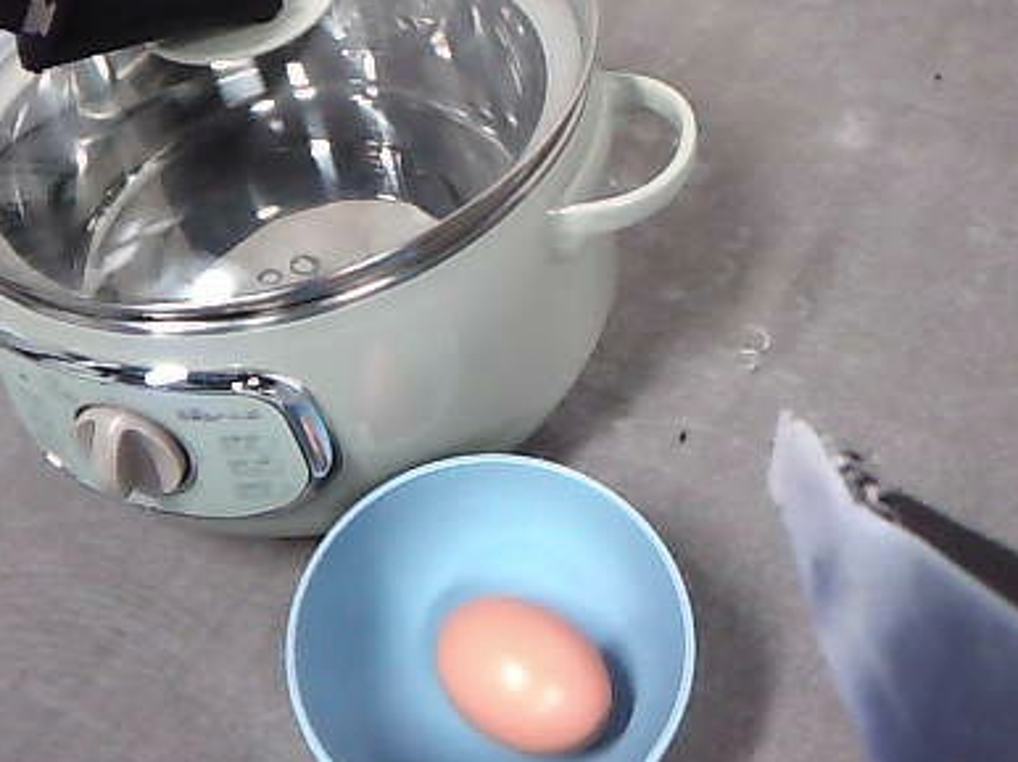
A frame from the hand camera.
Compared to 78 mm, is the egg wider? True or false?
False
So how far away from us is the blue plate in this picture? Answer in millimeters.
About 372 mm
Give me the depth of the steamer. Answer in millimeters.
About 368 mm
